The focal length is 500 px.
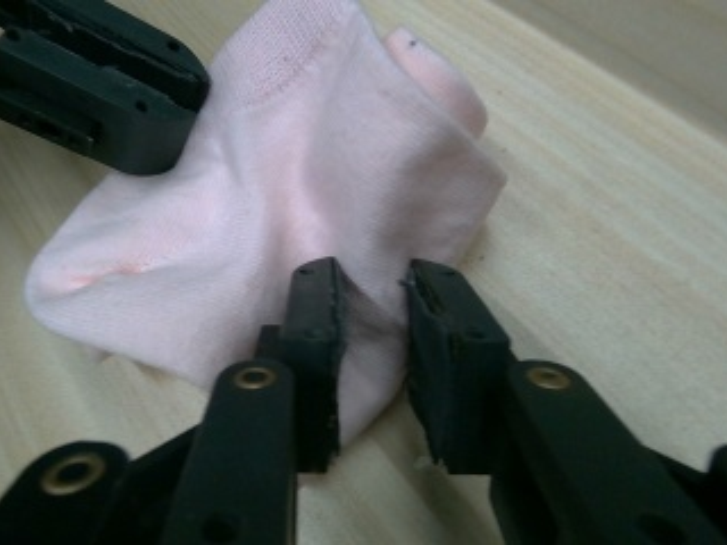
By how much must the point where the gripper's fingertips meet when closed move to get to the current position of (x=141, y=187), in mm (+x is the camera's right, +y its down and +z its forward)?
(-55, -27, 3)

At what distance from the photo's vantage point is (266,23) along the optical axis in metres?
0.094

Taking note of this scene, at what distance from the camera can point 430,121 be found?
0.078 meters

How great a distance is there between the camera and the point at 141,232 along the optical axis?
107 millimetres

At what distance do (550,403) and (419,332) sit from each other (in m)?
0.026

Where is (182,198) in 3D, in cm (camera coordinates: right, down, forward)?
(-4.1, -1.7, 11.0)

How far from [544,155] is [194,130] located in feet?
0.283

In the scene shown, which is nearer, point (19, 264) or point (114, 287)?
point (114, 287)

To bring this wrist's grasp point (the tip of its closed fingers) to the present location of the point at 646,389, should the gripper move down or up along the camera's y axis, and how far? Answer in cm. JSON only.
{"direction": "down", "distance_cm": 1.7}

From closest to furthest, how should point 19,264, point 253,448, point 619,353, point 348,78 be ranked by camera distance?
point 253,448
point 348,78
point 619,353
point 19,264

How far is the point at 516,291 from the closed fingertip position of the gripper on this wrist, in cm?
3.4

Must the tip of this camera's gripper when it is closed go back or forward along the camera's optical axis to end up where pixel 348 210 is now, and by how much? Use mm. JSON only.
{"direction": "back", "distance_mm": 25}

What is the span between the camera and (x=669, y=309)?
4.28 inches

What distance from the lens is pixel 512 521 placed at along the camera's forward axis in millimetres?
64

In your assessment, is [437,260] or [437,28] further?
[437,28]

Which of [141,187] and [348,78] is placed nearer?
[348,78]

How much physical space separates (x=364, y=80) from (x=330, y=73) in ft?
0.038

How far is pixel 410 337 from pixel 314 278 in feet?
0.067

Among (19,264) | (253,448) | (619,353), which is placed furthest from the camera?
(19,264)

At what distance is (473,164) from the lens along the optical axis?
8.6 centimetres

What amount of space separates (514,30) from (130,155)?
0.354 ft

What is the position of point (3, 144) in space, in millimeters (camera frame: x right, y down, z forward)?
(-119, -43, 155)

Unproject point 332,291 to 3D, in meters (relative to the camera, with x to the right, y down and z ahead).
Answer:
(-0.005, 0.003, 0.081)

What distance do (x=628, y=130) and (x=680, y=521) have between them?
103 millimetres

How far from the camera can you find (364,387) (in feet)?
0.300

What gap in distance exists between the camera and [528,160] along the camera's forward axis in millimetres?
126

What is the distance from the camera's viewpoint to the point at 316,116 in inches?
3.65
